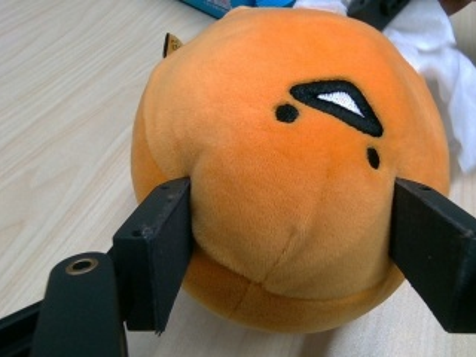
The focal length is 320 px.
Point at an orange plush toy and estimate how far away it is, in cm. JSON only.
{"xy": [286, 115], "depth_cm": 9.9}
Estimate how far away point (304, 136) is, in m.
0.096
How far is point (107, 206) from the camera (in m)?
0.175
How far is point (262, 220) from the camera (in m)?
0.082
